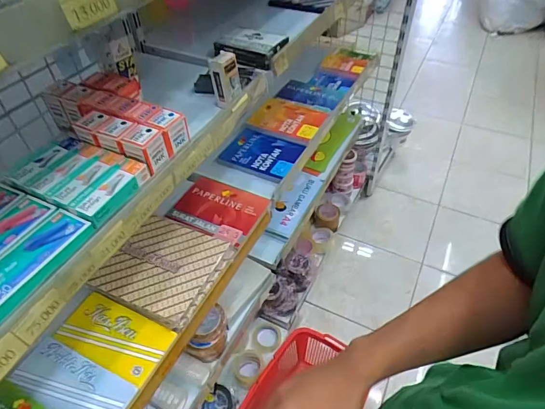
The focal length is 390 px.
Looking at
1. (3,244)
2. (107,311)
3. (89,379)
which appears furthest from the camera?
(107,311)

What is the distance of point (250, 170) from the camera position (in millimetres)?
1041

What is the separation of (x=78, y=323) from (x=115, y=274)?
10.9cm

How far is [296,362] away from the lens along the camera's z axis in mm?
1357

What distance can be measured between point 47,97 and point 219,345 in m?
0.661

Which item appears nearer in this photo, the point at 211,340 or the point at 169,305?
the point at 169,305

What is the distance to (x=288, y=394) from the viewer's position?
428 millimetres

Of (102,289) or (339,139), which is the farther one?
(339,139)

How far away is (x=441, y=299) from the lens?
0.438 meters

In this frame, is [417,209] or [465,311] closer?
[465,311]

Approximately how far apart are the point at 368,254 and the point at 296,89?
33.70 inches

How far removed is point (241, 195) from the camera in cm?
95.4

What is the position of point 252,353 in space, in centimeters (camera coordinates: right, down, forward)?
(-6.8, 49.1, 127.2)

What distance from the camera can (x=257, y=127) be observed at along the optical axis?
1.133 m

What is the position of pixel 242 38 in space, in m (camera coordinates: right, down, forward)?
(-0.057, -0.321, 0.746)

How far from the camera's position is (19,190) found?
46.3 centimetres

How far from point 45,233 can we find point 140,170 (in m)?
0.125

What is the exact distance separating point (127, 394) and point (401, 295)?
120.9 cm

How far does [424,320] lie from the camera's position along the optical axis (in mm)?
430

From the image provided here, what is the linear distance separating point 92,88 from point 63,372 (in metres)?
0.472

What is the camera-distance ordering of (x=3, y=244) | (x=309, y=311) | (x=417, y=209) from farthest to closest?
(x=417, y=209) → (x=309, y=311) → (x=3, y=244)

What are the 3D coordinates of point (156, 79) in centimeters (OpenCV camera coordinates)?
(-25.7, -27.7, 85.2)

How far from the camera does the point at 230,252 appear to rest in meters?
0.841
